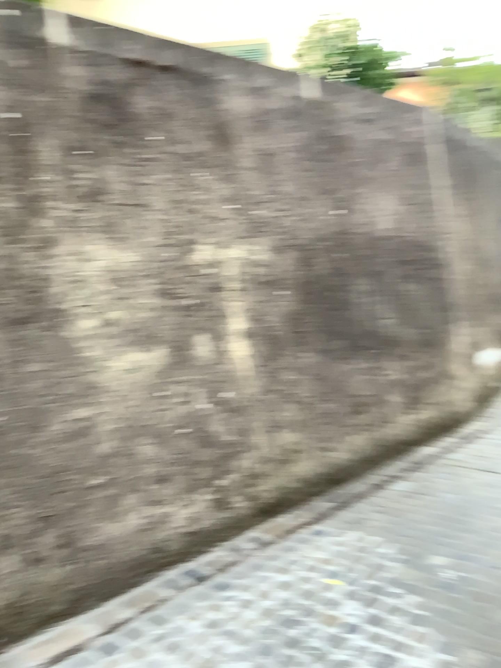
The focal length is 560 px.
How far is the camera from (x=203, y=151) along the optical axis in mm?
3018

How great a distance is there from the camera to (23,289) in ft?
7.42

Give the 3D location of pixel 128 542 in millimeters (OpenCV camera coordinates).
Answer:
(-560, 954, 2535)

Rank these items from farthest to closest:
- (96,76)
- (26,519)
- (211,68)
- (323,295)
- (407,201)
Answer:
(407,201), (323,295), (211,68), (96,76), (26,519)

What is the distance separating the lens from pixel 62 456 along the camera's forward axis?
7.66ft

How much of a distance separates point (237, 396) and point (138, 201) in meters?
1.17

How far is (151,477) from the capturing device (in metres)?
2.66

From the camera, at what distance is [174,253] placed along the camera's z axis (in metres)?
2.84

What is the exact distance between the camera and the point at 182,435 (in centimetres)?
281

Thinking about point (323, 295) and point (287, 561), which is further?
point (323, 295)

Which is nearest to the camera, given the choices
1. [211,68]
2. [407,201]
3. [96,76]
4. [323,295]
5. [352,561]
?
[96,76]

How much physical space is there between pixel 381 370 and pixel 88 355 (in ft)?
7.97

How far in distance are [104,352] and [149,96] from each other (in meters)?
1.28

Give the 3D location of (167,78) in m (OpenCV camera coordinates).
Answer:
(-0.43, -1.29, 2.84)

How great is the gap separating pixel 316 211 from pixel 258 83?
0.87 metres

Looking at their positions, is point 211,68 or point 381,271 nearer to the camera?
point 211,68

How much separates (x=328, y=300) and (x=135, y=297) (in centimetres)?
155

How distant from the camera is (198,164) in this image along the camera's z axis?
2986 millimetres

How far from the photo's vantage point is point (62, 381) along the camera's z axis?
2.36 m

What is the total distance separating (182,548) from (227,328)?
1146 millimetres

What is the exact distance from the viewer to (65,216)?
241cm

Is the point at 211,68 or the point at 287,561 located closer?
the point at 287,561

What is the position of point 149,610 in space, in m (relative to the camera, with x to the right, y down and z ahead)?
(-0.44, 1.19, 2.38)
